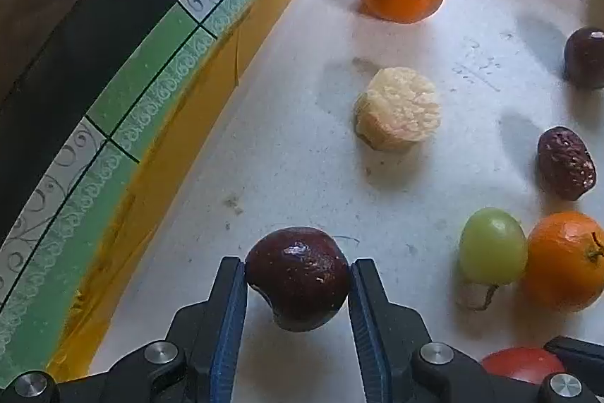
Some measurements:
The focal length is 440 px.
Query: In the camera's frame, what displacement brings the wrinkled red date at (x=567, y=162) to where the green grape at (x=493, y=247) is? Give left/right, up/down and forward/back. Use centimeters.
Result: left: 4.0 cm; down: 2.8 cm; back: 1.4 cm
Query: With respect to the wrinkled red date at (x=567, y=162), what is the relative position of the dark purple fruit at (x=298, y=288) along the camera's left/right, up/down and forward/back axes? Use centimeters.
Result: left: 10.4 cm; down: 3.4 cm; back: 3.2 cm
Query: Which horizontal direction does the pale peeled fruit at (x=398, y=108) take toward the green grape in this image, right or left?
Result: right
